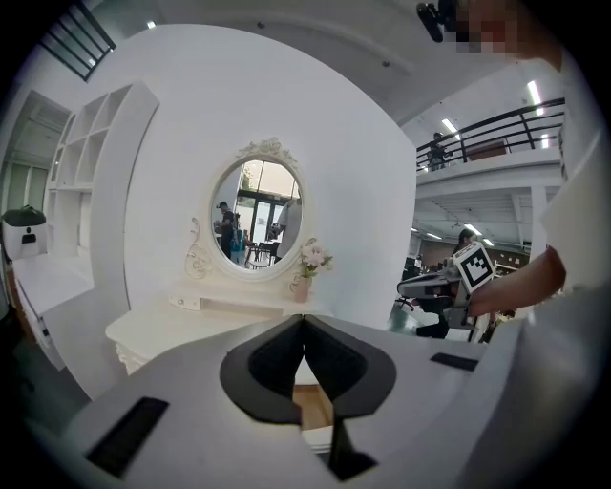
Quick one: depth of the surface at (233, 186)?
The surface at (233, 186) sits 64.8 cm from the camera.

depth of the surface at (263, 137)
From where the picture was taken, the surface at (263, 137) is about 61.3 cm away.

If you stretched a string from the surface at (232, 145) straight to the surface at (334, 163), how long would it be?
The Euclidean distance from the surface at (232, 145) to the surface at (334, 163) measures 54.3 cm.

